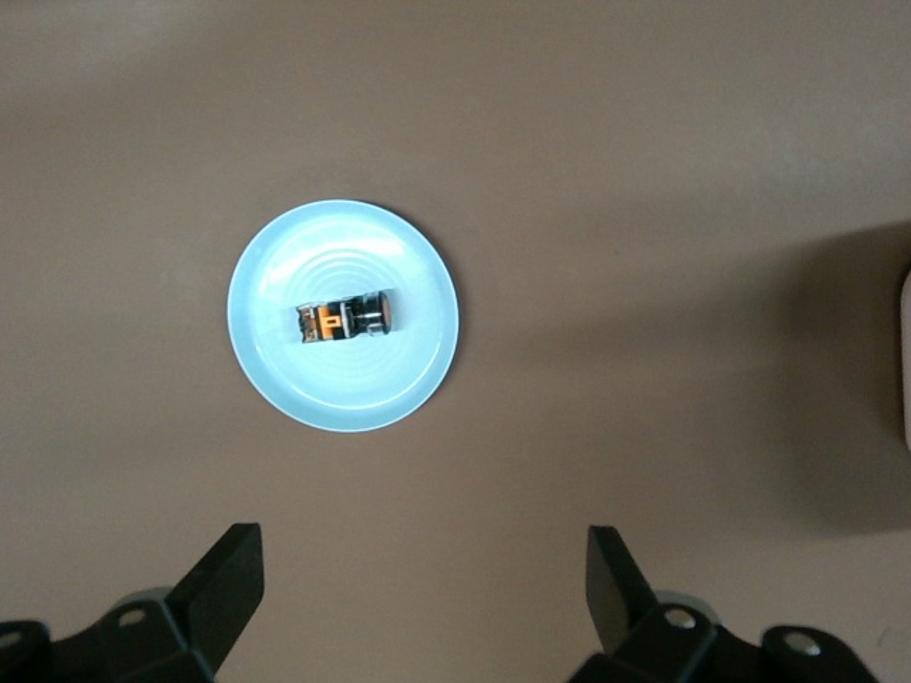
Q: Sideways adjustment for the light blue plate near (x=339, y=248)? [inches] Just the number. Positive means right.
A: -3.4
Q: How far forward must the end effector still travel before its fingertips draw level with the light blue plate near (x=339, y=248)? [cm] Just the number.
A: 28.4
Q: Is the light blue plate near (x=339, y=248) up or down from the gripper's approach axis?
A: up
